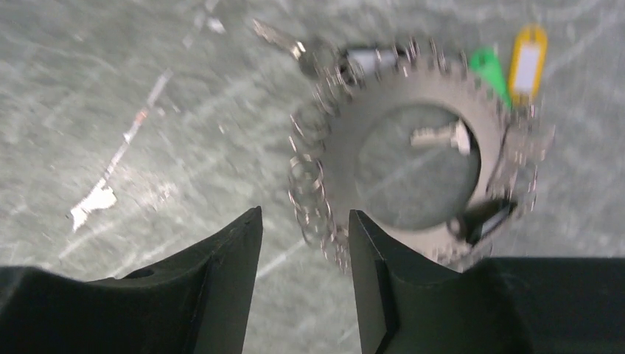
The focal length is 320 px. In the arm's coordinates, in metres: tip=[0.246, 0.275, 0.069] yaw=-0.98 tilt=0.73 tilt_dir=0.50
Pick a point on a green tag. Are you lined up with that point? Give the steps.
Green tag: pixel (486, 65)
Spot straight below the gripper: (302, 191)
Offset right in the image ≈ 0.121 m
Offset up in the image ≈ 0.081 m
Image right, in the arm's axes = (cos(yaw), sin(yaw)) = (cos(-0.98), sin(-0.98)) = (0.557, -0.830)
Image up, in the arm's axes = (-sin(yaw), cos(yaw)) = (0.830, 0.557)
Move = offset right * image right + offset up * image up = 0.121 * (0.557, -0.830) + 0.081 * (0.830, 0.557) = (0.135, -0.055) m
New position = tip + move = (0.246, 0.275) + (0.135, -0.055) = (0.381, 0.220) m
Distance to move = sqrt(0.135^2 + (-0.055)^2) = 0.146 m
Lined up (within 0.02 m)? 0.146 >= 0.02, so no
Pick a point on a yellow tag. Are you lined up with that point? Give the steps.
Yellow tag: pixel (527, 59)
Spot straight below the gripper: (302, 191)
Offset right in the image ≈ 0.149 m
Offset up in the image ≈ 0.087 m
Image right, in the arm's axes = (cos(yaw), sin(yaw)) = (cos(-0.98), sin(-0.98)) = (0.557, -0.830)
Image up, in the arm's axes = (-sin(yaw), cos(yaw)) = (0.830, 0.557)
Move = offset right * image right + offset up * image up = 0.149 * (0.557, -0.830) + 0.087 * (0.830, 0.557) = (0.155, -0.075) m
New position = tip + move = (0.246, 0.275) + (0.155, -0.075) = (0.401, 0.200) m
Distance to move = sqrt(0.155^2 + (-0.075)^2) = 0.172 m
Lined up (within 0.02 m)? 0.172 >= 0.02, so no
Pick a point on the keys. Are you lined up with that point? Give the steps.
Keys: pixel (441, 137)
Spot straight below the gripper: (302, 191)
Offset right in the image ≈ 0.093 m
Offset up in the image ≈ 0.035 m
Image right, in the arm's axes = (cos(yaw), sin(yaw)) = (cos(-0.98), sin(-0.98)) = (0.557, -0.830)
Image up, in the arm's axes = (-sin(yaw), cos(yaw)) = (0.830, 0.557)
Move = offset right * image right + offset up * image up = 0.093 * (0.557, -0.830) + 0.035 * (0.830, 0.557) = (0.081, -0.058) m
New position = tip + move = (0.246, 0.275) + (0.081, -0.058) = (0.327, 0.217) m
Distance to move = sqrt(0.081^2 + (-0.058)^2) = 0.100 m
Lined up (within 0.02 m)? 0.100 >= 0.02, so no
